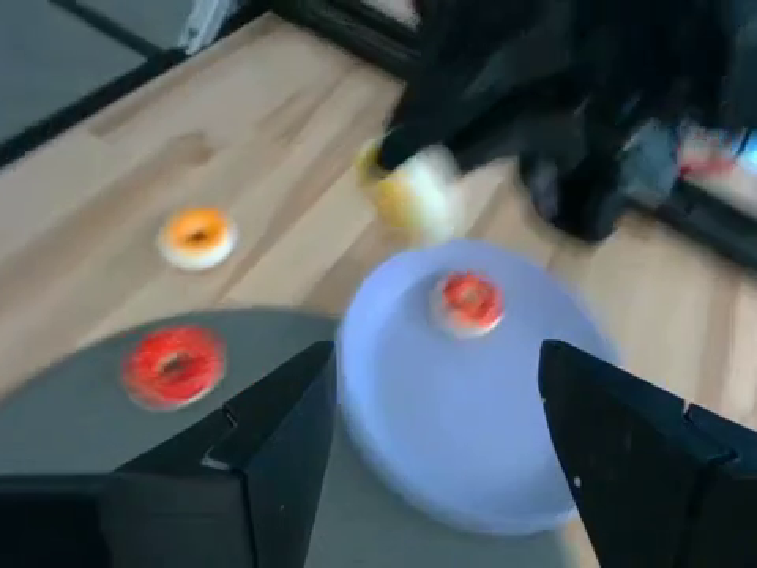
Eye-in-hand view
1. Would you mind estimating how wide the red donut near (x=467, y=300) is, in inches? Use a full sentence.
The red donut near (x=467, y=300) measures 2.0 in across.
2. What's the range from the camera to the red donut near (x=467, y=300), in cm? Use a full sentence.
From the viewpoint of this photo, the red donut near (x=467, y=300) is 36.4 cm away.
